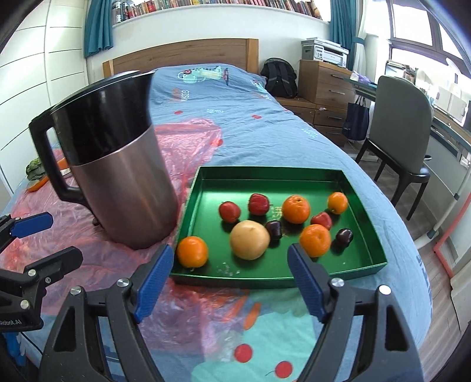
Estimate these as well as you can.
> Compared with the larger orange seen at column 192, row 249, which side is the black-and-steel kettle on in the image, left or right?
Left.
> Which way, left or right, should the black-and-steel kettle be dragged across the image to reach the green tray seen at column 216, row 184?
Right.
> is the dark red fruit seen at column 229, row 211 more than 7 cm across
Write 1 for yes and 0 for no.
0
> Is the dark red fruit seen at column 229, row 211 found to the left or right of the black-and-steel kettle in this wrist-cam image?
Right.
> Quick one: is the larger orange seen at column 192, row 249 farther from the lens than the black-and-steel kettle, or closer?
Farther.
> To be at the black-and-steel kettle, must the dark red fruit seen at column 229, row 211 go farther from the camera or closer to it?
Closer.
